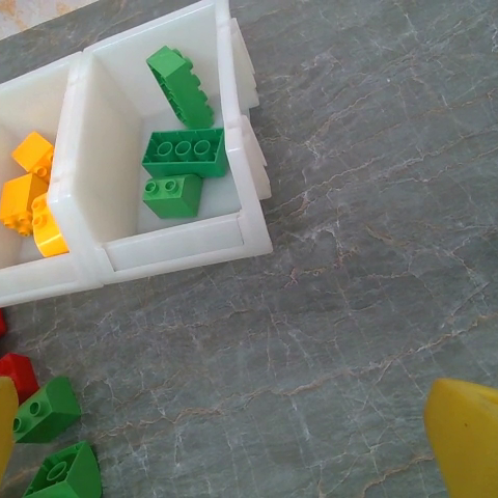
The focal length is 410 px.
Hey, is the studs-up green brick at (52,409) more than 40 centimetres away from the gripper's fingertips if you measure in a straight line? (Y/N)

N

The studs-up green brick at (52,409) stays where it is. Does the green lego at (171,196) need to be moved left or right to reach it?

left

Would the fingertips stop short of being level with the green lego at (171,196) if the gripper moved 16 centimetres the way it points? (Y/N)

Y

